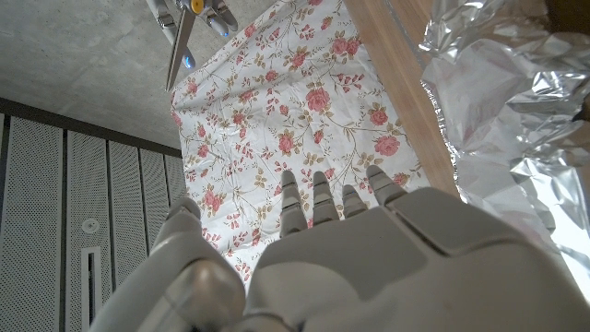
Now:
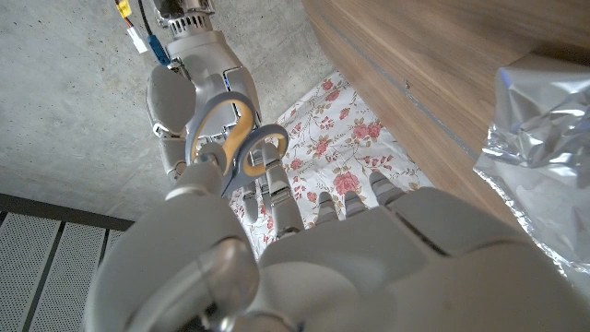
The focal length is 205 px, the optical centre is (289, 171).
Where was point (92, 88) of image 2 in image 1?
out of view
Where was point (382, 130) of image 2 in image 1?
[359, 47]
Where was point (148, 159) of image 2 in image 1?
[101, 50]
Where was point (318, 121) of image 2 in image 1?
[298, 29]
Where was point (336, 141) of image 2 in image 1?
[313, 54]
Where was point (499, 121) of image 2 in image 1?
[432, 14]
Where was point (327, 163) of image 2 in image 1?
[302, 77]
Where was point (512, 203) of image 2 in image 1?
[439, 111]
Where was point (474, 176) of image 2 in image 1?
[420, 90]
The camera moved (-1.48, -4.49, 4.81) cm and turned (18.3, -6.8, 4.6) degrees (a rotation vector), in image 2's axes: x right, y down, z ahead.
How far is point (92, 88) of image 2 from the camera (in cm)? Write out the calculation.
Match in image 1: out of view, so can't triangulate
Depth by eye ≈ 77.6 cm
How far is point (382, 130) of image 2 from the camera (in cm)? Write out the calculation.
Match in image 1: (359, 47)
Lens distortion: small, but non-square pixels can throw off triangulation
Depth by eye ≈ 70.7 cm
